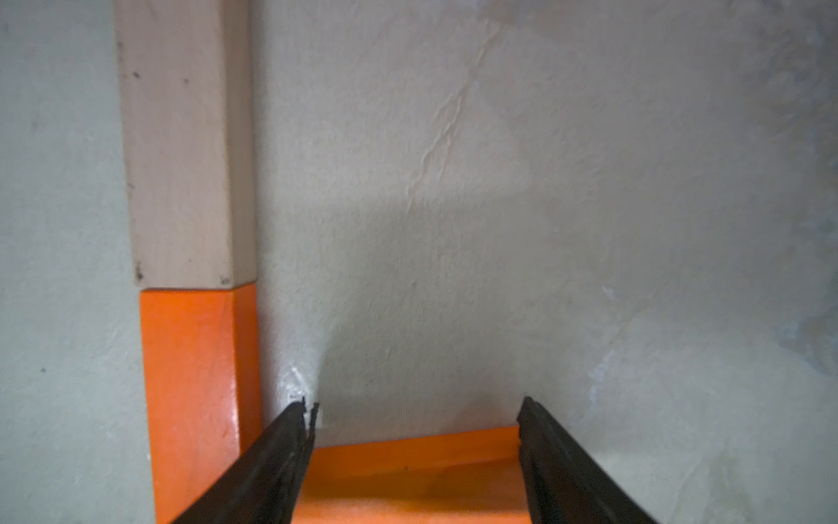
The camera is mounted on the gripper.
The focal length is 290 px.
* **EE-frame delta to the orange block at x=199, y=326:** 2.6 in left, 1.2 in up and 0.3 in forward.
